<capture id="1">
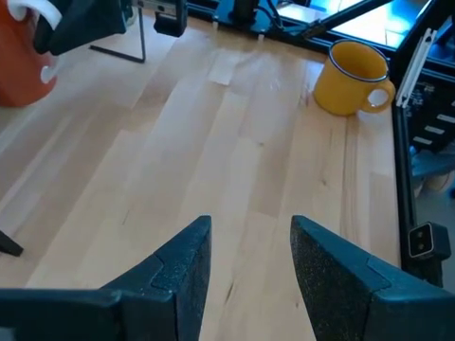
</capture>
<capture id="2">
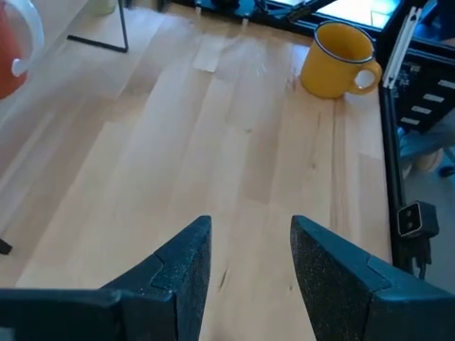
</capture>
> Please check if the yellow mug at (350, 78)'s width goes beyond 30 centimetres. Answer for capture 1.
no
